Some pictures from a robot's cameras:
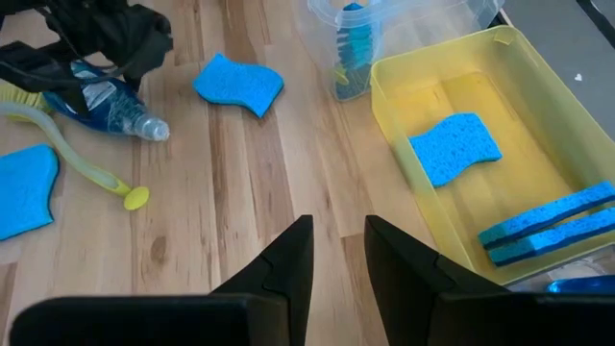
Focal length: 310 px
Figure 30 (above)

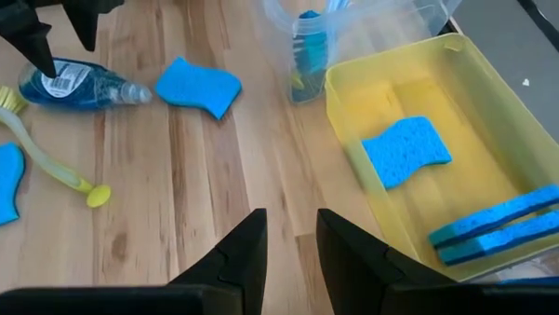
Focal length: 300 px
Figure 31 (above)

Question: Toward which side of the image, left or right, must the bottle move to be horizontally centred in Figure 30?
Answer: Right.

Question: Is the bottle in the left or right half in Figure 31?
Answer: Left.

